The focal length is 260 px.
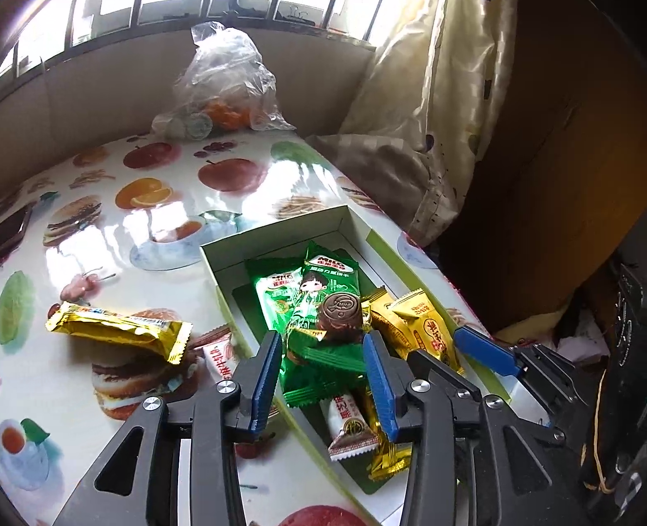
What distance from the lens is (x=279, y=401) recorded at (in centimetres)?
12.6

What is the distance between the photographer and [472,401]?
64mm

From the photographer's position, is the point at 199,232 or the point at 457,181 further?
the point at 457,181

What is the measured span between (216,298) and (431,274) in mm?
220

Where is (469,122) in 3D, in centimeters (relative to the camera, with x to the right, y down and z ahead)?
(33.7, -32.9, 45.7)

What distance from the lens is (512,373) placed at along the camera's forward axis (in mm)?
124

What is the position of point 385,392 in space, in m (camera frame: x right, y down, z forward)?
(0.021, 0.043, 0.075)

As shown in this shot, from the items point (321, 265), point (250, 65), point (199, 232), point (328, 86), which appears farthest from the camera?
point (328, 86)

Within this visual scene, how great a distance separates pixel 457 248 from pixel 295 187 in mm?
708

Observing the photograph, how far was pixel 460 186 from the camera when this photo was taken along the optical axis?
0.55 m

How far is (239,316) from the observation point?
0.597ft

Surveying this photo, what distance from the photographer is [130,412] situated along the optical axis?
11.3cm

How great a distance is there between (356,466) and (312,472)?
0.100 ft

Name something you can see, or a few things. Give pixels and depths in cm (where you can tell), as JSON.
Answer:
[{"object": "clear plastic bag", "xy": [223, 85]}, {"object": "shallow white box", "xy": [223, 260], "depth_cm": 19.4}, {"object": "fruit-printed table", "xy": [114, 226], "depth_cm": 20.3}, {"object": "green Milo packet", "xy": [322, 310], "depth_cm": 16.1}, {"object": "white-and-red packet", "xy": [218, 360], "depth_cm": 14.2}]

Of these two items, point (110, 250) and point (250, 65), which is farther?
point (250, 65)

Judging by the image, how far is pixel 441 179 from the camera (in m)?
0.53

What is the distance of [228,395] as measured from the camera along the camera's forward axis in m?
0.07

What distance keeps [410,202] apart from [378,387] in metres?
0.56
